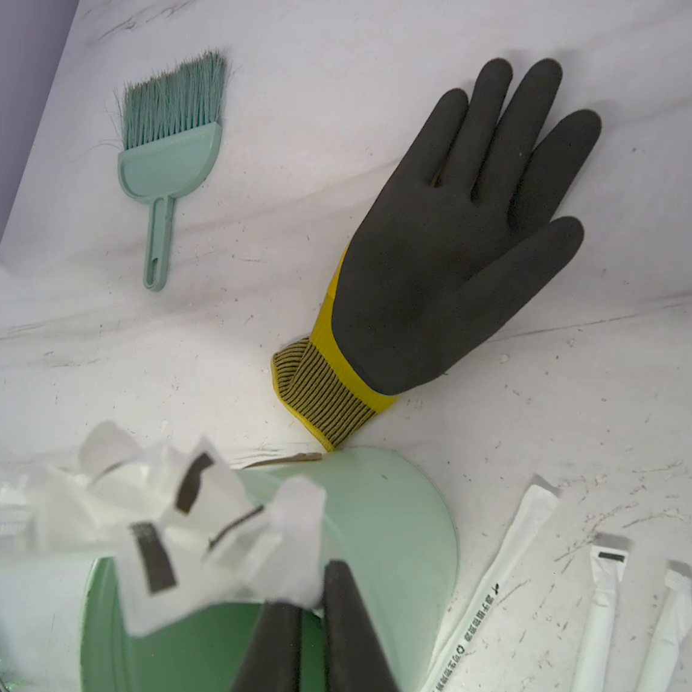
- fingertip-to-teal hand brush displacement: left 13 cm, up 8 cm and forward 34 cm
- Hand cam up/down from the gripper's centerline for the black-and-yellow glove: up
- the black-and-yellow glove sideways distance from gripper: right 8 cm
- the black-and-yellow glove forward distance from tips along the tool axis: 17 cm
